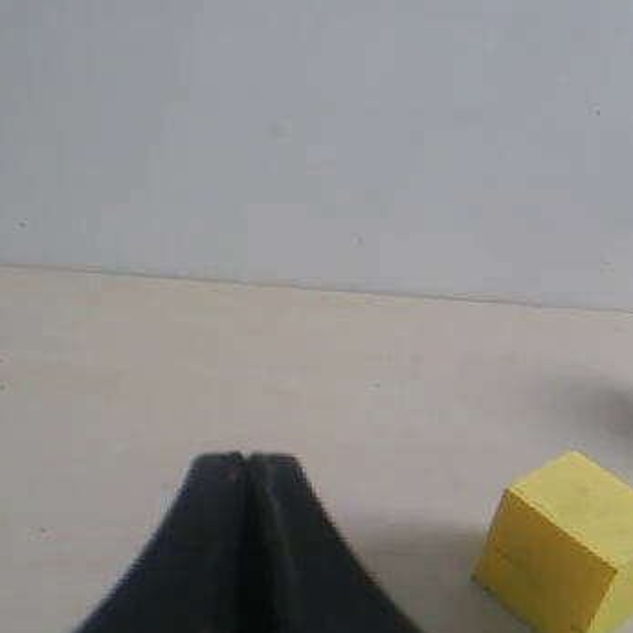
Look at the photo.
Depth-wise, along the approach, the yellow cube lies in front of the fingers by 23.7 centimetres.
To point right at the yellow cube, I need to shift 14.6 centimetres to the right and 18.5 centimetres down.
